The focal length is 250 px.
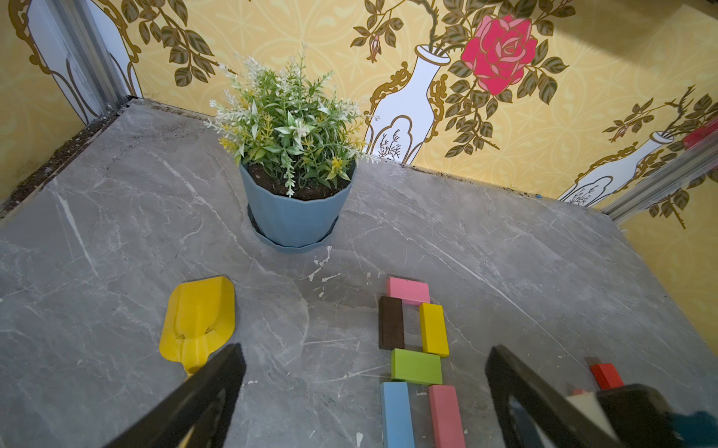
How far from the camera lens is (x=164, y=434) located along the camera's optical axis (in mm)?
60

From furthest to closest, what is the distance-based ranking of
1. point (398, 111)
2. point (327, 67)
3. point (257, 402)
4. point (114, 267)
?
point (398, 111)
point (327, 67)
point (114, 267)
point (257, 402)

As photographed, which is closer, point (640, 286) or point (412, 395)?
point (412, 395)

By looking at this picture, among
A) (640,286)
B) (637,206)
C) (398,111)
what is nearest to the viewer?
(398,111)

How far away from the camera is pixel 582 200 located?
2.272 ft

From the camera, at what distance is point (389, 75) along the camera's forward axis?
0.449 metres

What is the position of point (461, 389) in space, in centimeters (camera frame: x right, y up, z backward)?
(12.4, -20.1, -30.9)

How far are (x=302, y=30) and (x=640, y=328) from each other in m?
0.760

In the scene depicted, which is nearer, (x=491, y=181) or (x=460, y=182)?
(x=460, y=182)

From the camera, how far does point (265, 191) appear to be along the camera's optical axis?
0.248m

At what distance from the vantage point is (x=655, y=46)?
0.422 m

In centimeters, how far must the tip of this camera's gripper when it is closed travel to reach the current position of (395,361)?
23.2

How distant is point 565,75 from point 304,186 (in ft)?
1.676

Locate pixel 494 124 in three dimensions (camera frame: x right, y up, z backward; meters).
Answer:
(0.277, 0.179, -0.522)

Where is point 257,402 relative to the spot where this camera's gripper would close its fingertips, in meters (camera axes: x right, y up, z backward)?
(-0.104, -0.125, -0.156)

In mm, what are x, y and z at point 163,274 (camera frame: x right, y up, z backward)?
(-232, -65, -295)

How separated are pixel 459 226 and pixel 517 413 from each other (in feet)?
1.416

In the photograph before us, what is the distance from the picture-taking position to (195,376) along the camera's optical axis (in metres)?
0.074

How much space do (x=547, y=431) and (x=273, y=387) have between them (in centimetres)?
26.7

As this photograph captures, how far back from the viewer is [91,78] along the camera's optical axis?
410 mm

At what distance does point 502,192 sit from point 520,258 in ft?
0.594

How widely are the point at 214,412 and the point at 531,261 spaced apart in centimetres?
54.9

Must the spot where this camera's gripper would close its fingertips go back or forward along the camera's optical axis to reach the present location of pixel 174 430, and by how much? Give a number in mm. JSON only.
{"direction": "back", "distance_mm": 32}

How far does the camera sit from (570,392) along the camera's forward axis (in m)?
0.344

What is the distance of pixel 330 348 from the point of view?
11.71 inches

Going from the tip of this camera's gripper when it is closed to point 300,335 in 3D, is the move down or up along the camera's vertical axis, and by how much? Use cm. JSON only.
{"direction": "down", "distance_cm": 8.2}

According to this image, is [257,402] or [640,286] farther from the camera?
[640,286]
